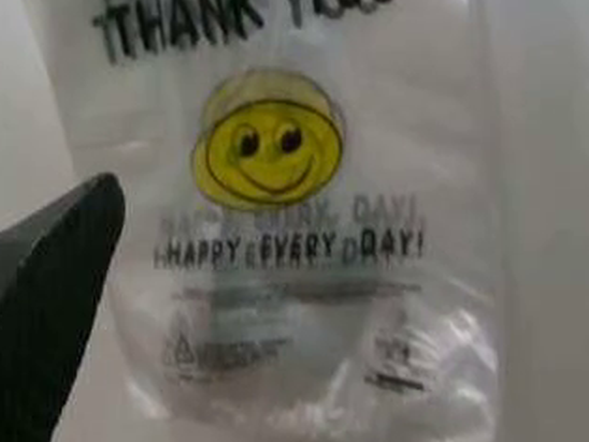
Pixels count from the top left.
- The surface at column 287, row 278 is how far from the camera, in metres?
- 0.460 metres
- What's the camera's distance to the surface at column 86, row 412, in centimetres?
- 63.1 centimetres
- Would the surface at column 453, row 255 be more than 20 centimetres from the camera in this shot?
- yes
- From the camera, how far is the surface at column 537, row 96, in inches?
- 16.7 inches
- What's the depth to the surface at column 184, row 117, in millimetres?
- 461 millimetres
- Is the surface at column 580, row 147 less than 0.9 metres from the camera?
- yes
